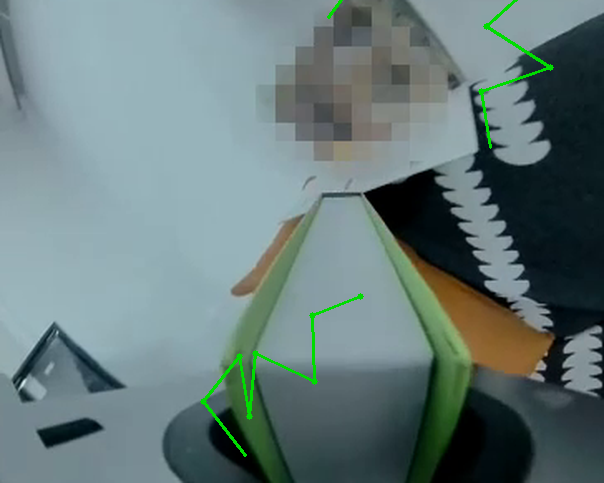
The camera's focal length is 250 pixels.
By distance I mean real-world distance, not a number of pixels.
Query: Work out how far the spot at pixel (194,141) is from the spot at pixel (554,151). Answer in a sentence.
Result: The estimated distance from the spot at pixel (554,151) to the spot at pixel (194,141) is 0.601 metres.
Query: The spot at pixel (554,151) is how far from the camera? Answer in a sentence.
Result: From where the picture was taken, the spot at pixel (554,151) is about 0.140 metres away.
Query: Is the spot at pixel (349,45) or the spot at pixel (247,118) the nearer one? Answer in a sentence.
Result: Between the spot at pixel (349,45) and the spot at pixel (247,118), the lens is nearest to the spot at pixel (349,45).
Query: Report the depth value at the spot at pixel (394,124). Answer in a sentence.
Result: The depth at the spot at pixel (394,124) is 0.264 metres.
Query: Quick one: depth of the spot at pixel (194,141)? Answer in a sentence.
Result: The spot at pixel (194,141) sits 0.519 metres from the camera.
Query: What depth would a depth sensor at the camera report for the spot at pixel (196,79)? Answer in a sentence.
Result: From the viewpoint of this photo, the spot at pixel (196,79) is 0.393 metres away.
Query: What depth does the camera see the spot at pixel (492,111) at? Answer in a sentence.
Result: The camera sees the spot at pixel (492,111) at a depth of 0.174 metres.
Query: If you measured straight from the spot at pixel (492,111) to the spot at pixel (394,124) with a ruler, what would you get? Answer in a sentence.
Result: Measured in 3D, the distance from the spot at pixel (492,111) to the spot at pixel (394,124) is 0.113 metres.
